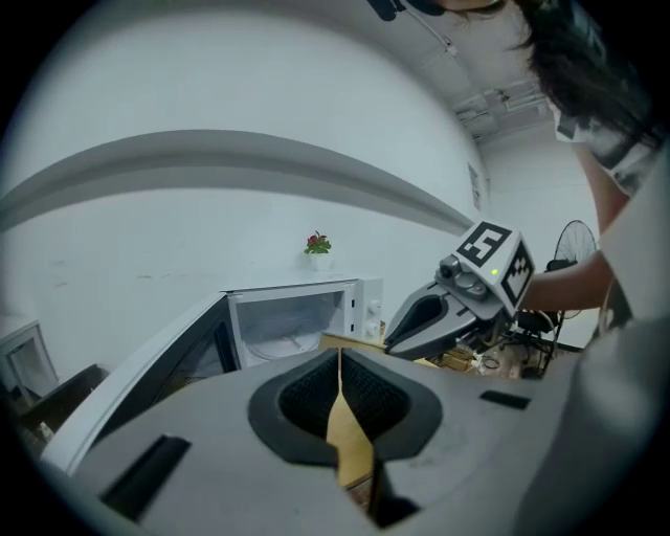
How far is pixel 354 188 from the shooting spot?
81.4cm

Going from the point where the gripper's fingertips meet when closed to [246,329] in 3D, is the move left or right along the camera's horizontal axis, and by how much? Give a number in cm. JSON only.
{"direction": "left", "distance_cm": 33.4}

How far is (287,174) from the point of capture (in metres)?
0.642

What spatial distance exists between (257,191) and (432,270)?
1382 mm

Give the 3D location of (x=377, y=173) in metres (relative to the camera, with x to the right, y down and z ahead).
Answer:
(0.212, -0.492, 0.733)

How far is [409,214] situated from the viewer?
3.446 ft

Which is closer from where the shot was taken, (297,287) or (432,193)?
(297,287)

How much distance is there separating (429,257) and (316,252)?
103.0 cm

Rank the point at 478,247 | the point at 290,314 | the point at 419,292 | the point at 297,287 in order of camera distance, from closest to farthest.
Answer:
the point at 478,247 < the point at 419,292 < the point at 297,287 < the point at 290,314

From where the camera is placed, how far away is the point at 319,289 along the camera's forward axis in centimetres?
40.4

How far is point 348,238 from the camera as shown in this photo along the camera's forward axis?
0.812 metres

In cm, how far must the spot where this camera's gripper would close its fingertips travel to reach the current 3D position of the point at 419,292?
14.3

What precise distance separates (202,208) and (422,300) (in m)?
0.764

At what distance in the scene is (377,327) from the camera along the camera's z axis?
473 mm

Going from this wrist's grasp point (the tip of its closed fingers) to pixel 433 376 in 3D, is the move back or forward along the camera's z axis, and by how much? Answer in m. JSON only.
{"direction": "back", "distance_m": 0.054}

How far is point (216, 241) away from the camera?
53.3 cm

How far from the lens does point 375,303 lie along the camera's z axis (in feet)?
1.504

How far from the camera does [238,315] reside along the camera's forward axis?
12.38 inches

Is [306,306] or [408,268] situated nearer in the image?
[306,306]

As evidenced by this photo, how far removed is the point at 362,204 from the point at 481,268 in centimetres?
80.9

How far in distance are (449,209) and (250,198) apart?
148.0 cm

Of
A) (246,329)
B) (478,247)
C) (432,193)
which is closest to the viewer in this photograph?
(478,247)

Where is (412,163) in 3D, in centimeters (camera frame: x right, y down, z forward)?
(47.9, -65.3, 82.6)

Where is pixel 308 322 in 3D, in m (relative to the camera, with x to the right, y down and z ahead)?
(-0.110, 0.216, 0.596)

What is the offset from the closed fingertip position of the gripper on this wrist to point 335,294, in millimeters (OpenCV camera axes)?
(-11, 31, 381)

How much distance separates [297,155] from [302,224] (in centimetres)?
30.7
